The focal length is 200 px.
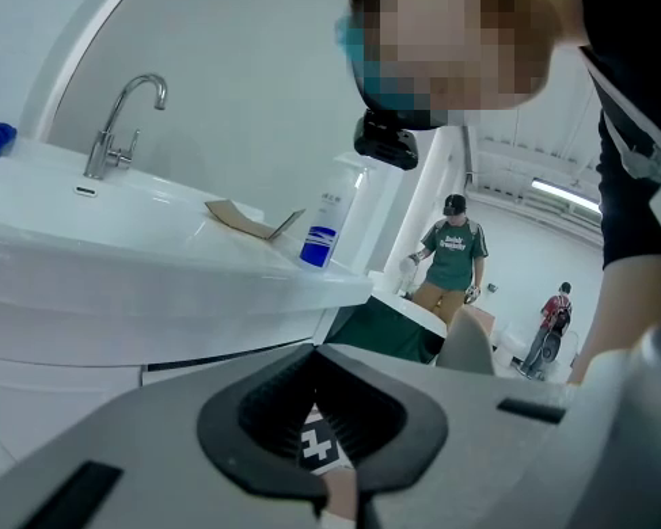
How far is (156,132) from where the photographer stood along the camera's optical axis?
448 mm

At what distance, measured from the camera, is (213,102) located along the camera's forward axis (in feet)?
1.752

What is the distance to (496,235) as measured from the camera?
10.370ft

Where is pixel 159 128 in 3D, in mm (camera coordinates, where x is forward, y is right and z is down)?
(448, -554, -440)

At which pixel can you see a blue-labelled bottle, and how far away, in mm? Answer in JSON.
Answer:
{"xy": [325, 223], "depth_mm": 373}

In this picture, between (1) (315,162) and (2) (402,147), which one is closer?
(2) (402,147)

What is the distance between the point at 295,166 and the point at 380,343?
0.946 metres

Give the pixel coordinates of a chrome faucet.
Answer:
[99,153]

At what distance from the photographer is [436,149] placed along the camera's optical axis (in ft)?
6.695

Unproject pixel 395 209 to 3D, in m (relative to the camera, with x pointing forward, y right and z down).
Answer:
(1.973, 0.661, -0.546)

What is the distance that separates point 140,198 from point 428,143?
8.344 feet

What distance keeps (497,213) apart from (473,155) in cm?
126.9

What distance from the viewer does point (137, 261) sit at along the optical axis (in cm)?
10.9

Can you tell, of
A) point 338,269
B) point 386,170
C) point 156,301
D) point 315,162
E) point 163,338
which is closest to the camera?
point 156,301

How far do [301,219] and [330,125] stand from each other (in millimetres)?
552

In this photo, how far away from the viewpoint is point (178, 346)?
194 mm

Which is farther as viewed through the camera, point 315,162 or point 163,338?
point 315,162

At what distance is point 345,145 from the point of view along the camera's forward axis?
1126mm

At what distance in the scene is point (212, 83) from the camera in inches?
19.39
